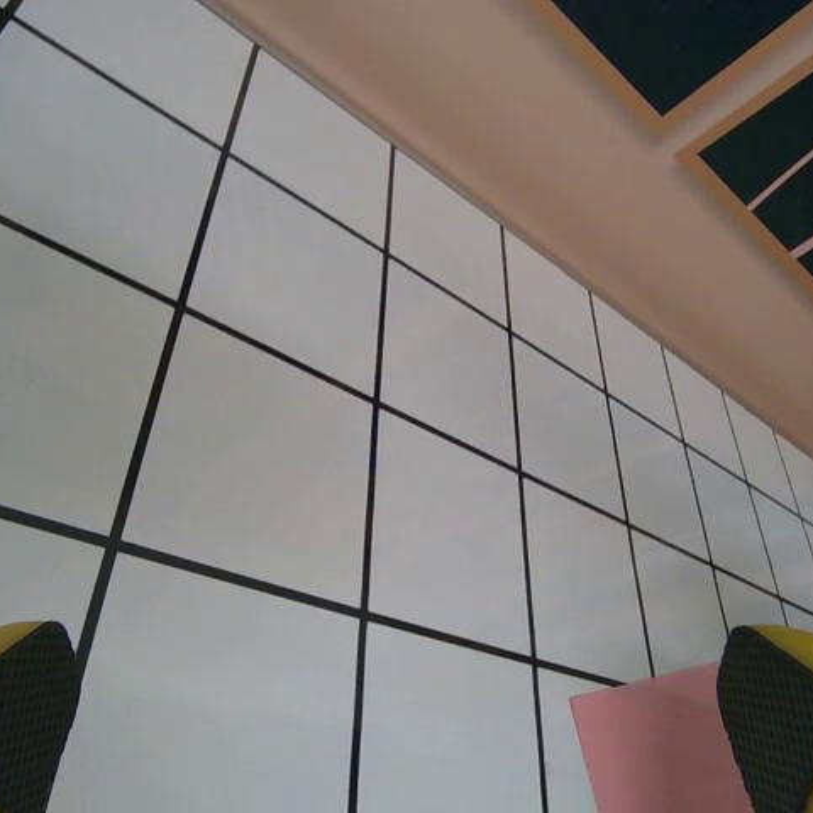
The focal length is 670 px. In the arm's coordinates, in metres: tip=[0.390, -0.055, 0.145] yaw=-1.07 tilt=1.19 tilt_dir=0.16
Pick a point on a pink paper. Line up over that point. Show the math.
Pink paper: at (630, 732)
Where the gripper would land: (73, 755)
Error right in the picture ~ 0.263 m
Error up in the picture ~ 0.033 m
Picture right, in the arm's axes = (cos(yaw), sin(yaw)) = (cos(-1.07), sin(-1.07)) = (0.480, -0.877)
Picture up, in the arm's axes = (-sin(yaw), cos(yaw)) = (0.877, 0.480)
Move = error right * picture right + error up * picture up = 0.263 * (0.480, -0.877) + 0.033 * (0.877, 0.480) = (0.155, -0.215) m
Goal = tip + move = (0.390, -0.055) + (0.155, -0.215) = (0.545, -0.270) m
Distance to move = sqrt(0.155**2 + (-0.215)**2) = 0.265 m
Lined up already (within 0.02 m)? 0.265 >= 0.02, so no
